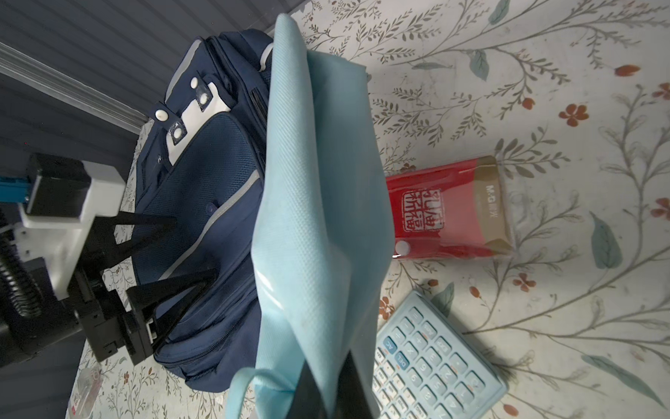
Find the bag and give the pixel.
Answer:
[201, 170]

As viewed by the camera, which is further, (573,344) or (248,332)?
(248,332)

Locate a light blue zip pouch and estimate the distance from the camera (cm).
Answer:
(314, 179), 8.2 cm

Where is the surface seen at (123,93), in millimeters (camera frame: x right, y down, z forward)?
(-586, -302, 686)

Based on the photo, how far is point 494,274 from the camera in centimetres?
19.9

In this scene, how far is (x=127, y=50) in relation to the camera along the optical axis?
56.4 centimetres

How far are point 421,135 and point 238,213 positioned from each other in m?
0.202

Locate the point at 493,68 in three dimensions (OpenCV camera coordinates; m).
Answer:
(0.147, -0.123, 0.233)

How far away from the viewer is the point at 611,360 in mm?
156

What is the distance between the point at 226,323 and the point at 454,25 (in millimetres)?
370

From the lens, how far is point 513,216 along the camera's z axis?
0.200m

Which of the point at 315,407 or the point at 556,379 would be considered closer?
the point at 315,407

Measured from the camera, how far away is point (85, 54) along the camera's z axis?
57.5cm

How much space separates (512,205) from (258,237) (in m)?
0.202

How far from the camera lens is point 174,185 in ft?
1.070

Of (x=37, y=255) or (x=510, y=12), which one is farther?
(x=510, y=12)

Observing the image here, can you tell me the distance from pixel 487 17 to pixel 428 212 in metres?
0.193

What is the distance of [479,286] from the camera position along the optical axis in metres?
0.202

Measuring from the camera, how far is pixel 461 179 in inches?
8.54
